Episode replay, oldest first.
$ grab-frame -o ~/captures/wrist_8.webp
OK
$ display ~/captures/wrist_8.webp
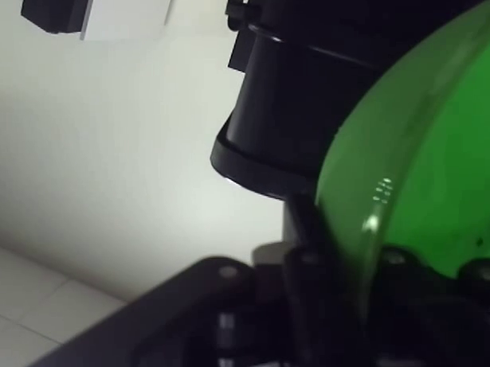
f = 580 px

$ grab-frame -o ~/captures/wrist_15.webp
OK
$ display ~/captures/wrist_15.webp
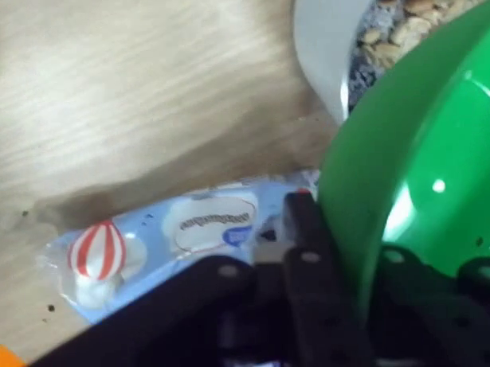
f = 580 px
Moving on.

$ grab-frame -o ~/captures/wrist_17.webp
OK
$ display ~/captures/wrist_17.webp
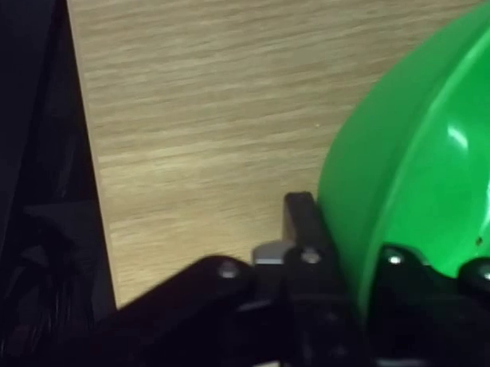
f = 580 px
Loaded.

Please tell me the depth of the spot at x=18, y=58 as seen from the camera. Roughly 27cm.
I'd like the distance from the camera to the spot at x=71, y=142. 28cm, roughly.
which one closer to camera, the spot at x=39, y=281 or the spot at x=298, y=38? Going with the spot at x=298, y=38.
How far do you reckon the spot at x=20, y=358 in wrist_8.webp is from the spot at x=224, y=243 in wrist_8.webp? Best guess: 104cm.
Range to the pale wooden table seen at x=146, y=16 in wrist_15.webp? Around 31cm.
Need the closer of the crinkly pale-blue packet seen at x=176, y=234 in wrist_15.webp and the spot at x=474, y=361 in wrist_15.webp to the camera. The spot at x=474, y=361 in wrist_15.webp is closest.
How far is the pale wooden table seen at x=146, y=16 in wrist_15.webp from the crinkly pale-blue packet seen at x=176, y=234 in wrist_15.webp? The distance is about 13cm.
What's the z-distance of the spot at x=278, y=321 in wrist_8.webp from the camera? 12cm.
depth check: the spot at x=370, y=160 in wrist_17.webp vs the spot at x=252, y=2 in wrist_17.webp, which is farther the spot at x=252, y=2 in wrist_17.webp
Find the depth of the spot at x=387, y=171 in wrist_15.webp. 13cm from the camera.
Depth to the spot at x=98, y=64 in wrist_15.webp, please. About 31cm.
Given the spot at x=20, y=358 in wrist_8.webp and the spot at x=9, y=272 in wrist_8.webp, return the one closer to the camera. The nearer one is the spot at x=20, y=358 in wrist_8.webp.
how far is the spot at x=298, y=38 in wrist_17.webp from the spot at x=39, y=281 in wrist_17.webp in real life They're about 18cm apart.
